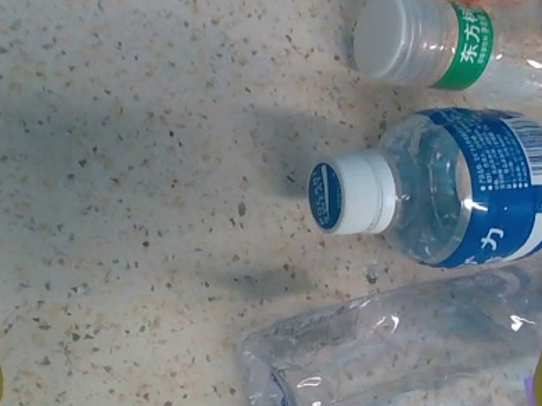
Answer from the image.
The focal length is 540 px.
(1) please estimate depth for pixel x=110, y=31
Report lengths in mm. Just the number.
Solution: 214
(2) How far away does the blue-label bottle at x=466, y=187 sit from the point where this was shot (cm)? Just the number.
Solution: 18.9
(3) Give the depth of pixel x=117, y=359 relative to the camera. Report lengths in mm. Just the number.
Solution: 188
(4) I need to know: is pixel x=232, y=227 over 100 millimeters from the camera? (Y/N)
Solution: Y
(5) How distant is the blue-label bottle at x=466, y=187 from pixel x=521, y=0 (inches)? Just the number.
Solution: 4.2
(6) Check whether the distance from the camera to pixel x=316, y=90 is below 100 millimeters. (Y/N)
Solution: N
